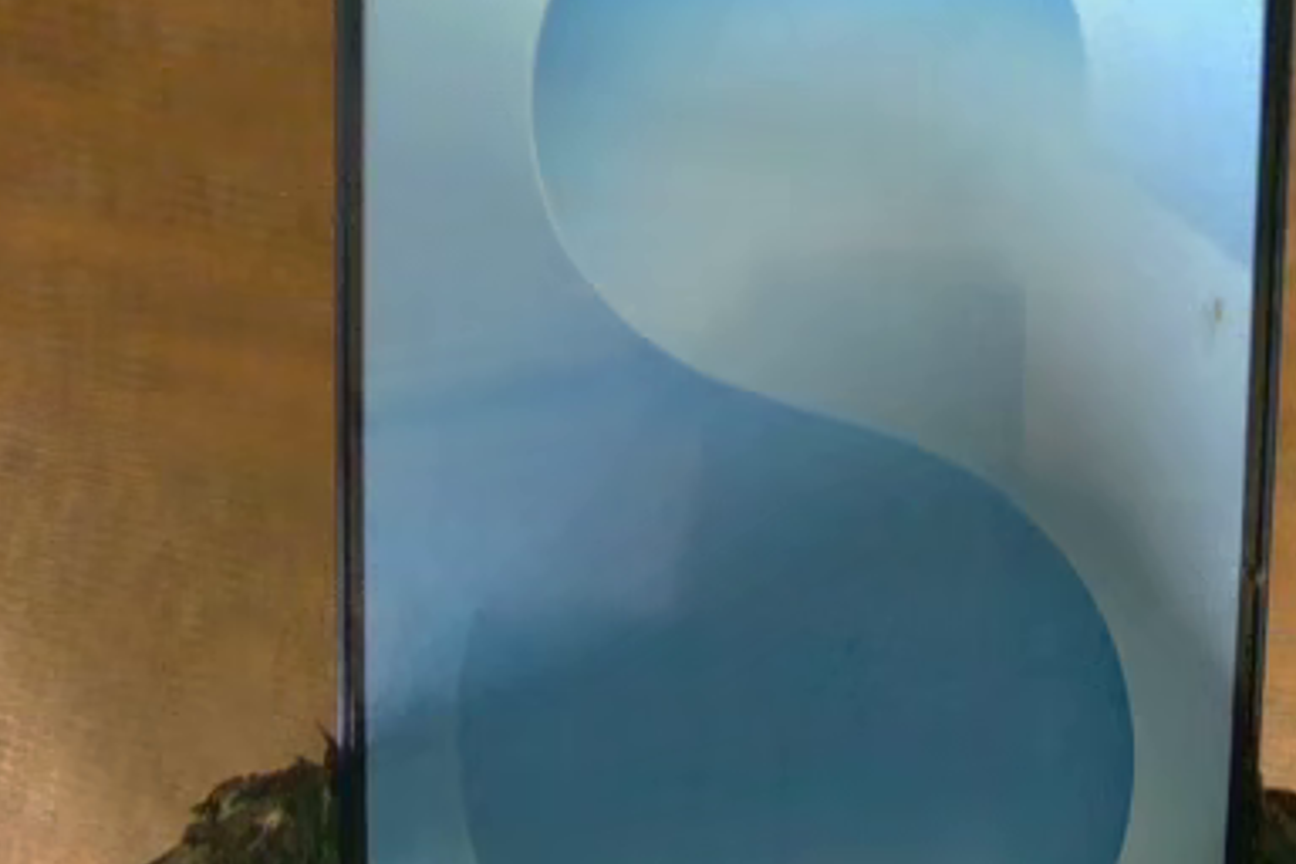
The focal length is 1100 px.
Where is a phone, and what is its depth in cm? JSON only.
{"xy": [815, 119], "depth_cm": 8.1}
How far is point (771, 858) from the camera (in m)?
0.084
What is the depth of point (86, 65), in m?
0.098
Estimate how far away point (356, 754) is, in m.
0.084
